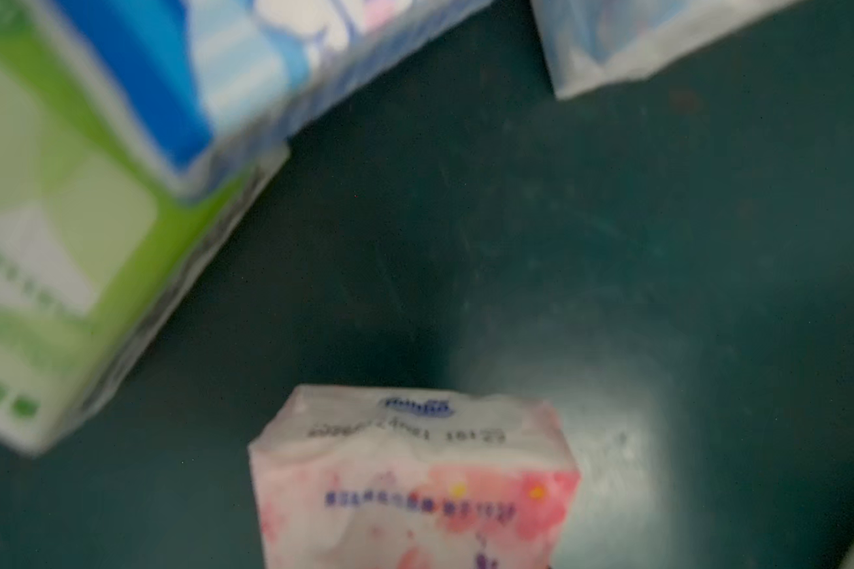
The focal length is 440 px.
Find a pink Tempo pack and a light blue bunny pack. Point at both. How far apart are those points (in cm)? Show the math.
Pink Tempo pack: at (415, 488), depth ~ 5.9 cm
Light blue bunny pack: at (215, 31), depth ~ 5.1 cm
Gap across the image ~ 5.8 cm
Depth gap = 5.9 - 5.1 = 0.8 cm
Straight-line distance = sqrt(gap across the image**2 + depth gap**2) = sqrt(5.8**2 + 0.8**2) = 5.9 cm
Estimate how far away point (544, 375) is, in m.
0.113
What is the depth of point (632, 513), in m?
0.122
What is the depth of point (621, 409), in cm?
11.5
